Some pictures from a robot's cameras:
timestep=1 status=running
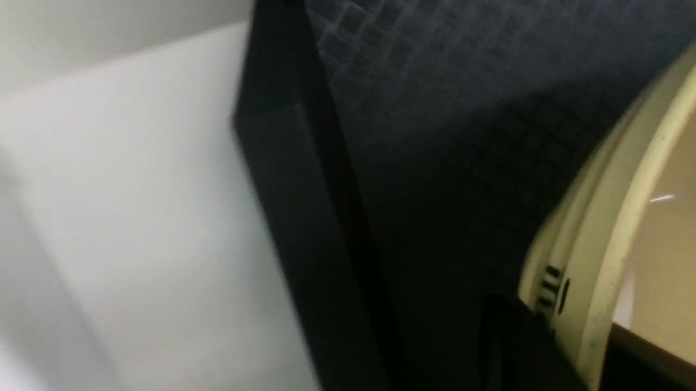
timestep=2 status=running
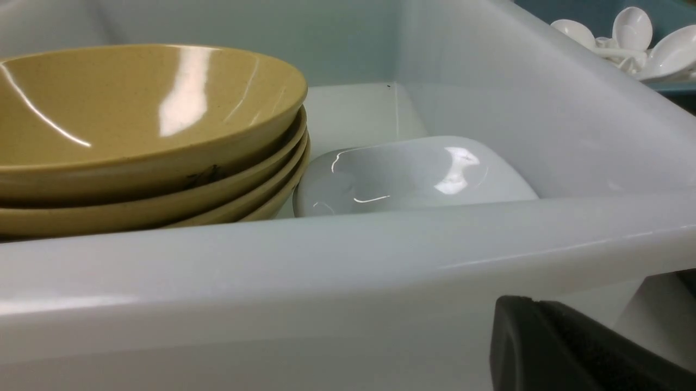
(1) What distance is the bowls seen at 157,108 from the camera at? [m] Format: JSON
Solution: {"answer_m": 0.352}
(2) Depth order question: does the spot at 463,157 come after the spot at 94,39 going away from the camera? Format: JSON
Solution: {"answer": false}
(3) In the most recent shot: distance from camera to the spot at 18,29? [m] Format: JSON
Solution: {"answer_m": 0.391}
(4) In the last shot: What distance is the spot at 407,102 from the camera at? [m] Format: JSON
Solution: {"answer_m": 0.553}
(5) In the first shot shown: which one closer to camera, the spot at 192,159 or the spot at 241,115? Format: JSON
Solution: {"answer": "spot at 241,115"}
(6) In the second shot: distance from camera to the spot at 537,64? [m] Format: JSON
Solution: {"answer_m": 0.269}
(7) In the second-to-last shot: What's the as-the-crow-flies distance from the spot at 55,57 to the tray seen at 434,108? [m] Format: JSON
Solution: {"answer_m": 0.140}
